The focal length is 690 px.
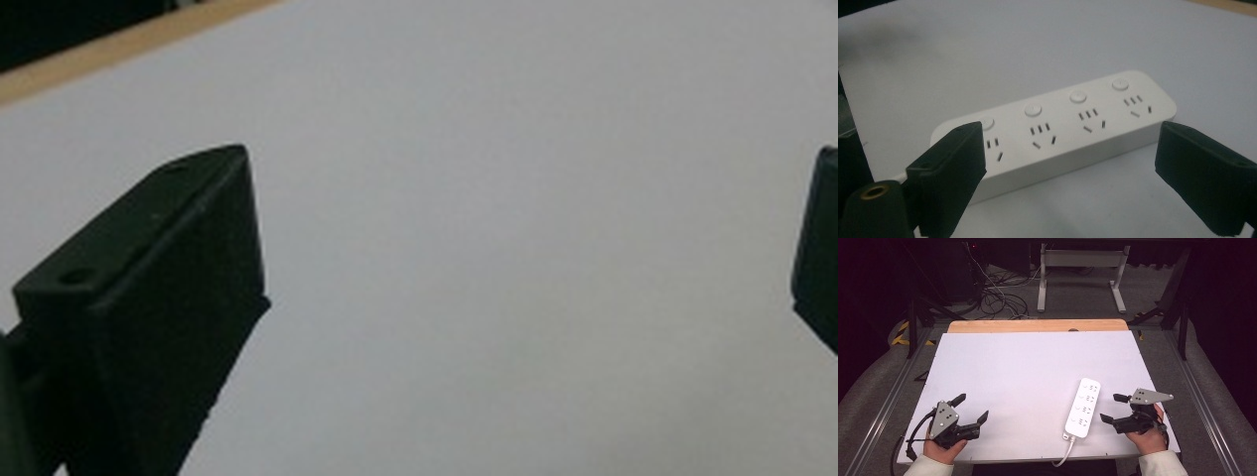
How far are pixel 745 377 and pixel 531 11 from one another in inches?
10.71

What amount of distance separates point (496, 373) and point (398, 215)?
0.091m

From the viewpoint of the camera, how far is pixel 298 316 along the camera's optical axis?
0.252 meters

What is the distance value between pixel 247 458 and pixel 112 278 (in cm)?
15.5

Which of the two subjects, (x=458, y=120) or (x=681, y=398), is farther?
(x=458, y=120)

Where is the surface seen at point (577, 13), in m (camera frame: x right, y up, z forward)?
(0.093, 0.130, 0.386)

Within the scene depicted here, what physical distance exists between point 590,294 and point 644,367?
34 millimetres

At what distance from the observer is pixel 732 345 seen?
8.11 inches

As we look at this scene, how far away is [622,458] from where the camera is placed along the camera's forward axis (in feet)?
0.615

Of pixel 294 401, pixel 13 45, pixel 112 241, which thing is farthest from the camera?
pixel 13 45

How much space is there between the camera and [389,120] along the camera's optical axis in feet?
1.106

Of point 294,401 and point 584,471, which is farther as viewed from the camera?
point 294,401

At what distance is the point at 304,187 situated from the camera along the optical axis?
0.310 meters

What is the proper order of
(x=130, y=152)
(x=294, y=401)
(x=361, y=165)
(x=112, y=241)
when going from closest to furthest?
(x=112, y=241)
(x=294, y=401)
(x=361, y=165)
(x=130, y=152)

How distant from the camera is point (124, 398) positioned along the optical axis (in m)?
0.074

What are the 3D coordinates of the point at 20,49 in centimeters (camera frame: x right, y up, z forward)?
(-99.4, 47.6, 178.3)

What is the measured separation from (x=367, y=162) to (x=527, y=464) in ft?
0.546

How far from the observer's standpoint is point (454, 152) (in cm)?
30.8

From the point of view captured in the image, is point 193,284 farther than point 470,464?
No

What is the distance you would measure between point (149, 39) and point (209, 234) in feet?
1.435

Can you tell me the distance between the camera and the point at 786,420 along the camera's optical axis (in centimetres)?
18.4

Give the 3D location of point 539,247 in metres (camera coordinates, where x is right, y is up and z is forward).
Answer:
(0.046, -0.003, 0.254)

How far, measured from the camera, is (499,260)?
253mm
